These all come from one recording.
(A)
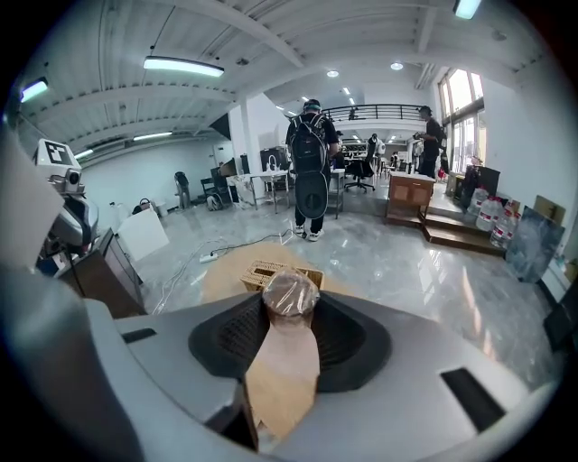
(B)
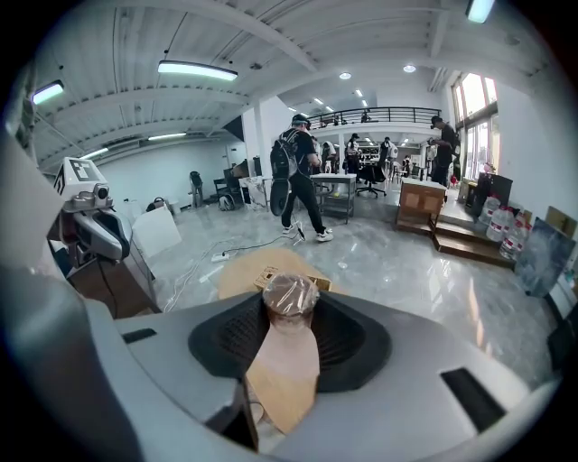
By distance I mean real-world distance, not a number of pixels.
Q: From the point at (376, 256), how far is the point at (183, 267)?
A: Looks like 2.45 m.
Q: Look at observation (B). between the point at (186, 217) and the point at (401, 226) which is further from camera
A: The point at (186, 217), it's more distant.
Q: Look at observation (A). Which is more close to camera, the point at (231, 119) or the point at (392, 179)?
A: The point at (392, 179) is in front.
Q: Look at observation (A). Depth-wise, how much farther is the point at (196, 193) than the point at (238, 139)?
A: Around 1.70 m deeper.
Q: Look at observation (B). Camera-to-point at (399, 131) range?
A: The depth is 4.87 m.
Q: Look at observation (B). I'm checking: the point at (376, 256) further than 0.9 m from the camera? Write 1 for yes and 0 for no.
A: 1
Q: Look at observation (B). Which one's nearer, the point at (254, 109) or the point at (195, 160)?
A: The point at (254, 109), it seems.
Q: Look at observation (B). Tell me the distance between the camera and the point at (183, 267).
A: The point at (183, 267) sits about 1.51 m away.
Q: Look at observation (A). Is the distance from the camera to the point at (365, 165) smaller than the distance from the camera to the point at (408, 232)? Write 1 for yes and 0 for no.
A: 0
